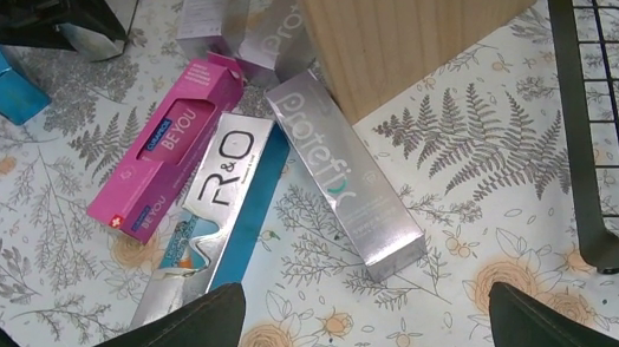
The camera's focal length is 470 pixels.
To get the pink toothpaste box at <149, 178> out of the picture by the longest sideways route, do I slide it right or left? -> Right
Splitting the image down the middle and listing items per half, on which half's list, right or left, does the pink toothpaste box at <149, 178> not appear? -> Right
